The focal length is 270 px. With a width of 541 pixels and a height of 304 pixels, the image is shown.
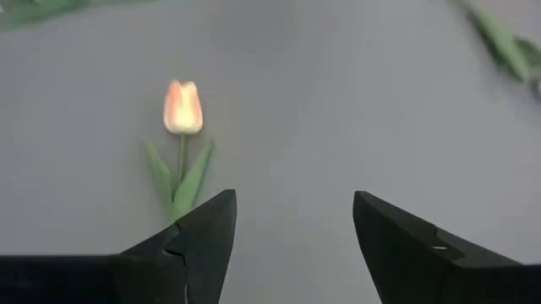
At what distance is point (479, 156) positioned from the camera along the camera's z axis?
0.831 feet

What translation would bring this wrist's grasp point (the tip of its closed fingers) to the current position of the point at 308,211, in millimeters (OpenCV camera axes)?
(21, 32, 124)

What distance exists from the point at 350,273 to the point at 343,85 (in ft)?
0.565

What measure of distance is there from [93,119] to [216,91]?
11.7 cm

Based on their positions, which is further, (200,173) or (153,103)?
(153,103)

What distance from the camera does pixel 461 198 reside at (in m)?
0.241

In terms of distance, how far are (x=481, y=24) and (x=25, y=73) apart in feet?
1.536

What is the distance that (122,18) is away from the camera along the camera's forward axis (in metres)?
0.284

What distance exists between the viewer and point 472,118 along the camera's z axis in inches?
10.40

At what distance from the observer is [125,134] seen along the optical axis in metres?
0.247

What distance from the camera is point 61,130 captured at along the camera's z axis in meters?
0.246

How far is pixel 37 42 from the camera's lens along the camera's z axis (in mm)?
271

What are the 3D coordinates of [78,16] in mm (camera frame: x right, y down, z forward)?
(-204, -144, 282)

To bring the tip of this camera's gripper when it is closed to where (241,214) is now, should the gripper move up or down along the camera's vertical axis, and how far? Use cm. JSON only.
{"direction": "down", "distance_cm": 3.4}

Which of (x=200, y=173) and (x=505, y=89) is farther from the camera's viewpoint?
(x=505, y=89)

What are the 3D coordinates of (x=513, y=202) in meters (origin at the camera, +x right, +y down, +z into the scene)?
(0.217, 0.044, 0.242)

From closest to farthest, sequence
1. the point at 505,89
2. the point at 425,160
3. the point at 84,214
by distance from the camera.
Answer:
1. the point at 84,214
2. the point at 425,160
3. the point at 505,89

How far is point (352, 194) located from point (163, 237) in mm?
199

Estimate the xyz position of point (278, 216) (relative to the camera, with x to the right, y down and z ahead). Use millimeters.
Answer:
(5, 54, 231)

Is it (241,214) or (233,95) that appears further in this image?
(233,95)

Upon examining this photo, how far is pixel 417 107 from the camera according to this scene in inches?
10.46

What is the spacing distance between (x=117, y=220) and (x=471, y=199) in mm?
308

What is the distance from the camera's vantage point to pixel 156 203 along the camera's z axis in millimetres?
230

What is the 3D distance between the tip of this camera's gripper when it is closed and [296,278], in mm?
136

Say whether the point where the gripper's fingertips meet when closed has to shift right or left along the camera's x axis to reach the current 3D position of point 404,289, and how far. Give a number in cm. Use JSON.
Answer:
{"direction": "right", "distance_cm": 2.5}

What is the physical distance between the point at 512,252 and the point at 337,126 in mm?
183

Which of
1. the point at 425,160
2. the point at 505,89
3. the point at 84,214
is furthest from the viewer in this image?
the point at 505,89
